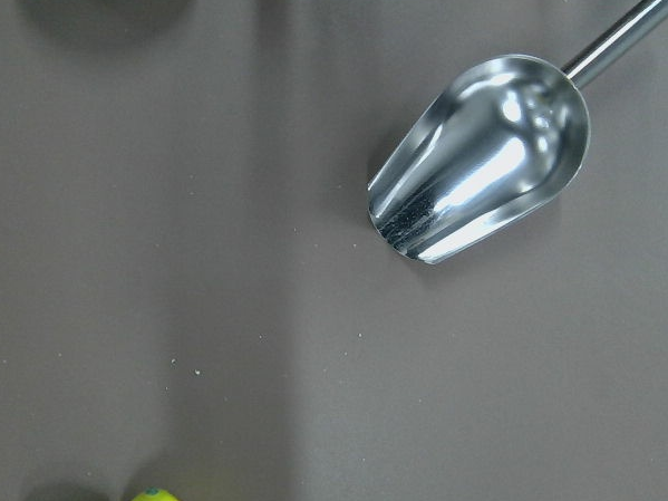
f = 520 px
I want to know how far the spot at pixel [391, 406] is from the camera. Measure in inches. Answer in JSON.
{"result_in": 14.4}

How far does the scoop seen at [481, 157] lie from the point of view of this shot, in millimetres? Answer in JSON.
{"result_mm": 343}

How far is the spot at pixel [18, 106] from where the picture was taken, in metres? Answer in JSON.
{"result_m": 0.373}

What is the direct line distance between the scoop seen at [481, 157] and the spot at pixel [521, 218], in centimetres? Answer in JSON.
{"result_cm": 4.8}

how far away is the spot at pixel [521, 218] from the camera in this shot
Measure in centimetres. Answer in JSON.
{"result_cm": 34.0}

